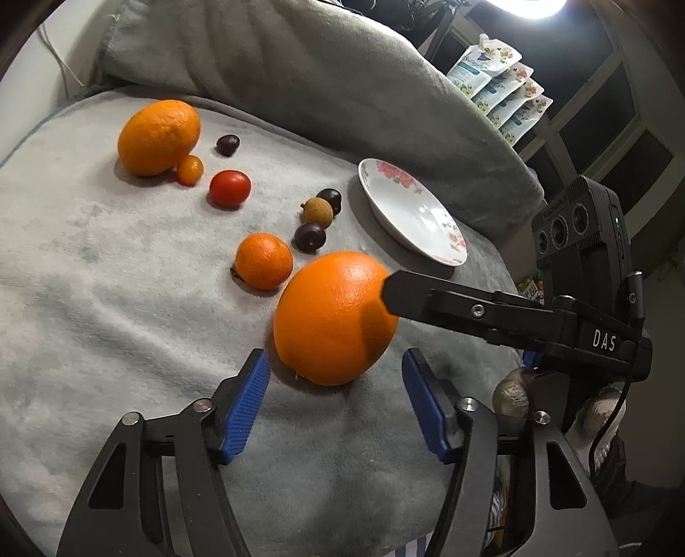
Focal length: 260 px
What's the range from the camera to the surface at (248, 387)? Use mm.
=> 88 millimetres
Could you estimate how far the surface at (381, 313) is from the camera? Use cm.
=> 12.5 centimetres
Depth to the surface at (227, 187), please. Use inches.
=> 6.9 inches
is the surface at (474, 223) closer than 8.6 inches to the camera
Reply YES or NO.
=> NO
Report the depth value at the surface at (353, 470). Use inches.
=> 4.9 inches
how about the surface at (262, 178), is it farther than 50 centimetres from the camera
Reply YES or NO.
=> NO
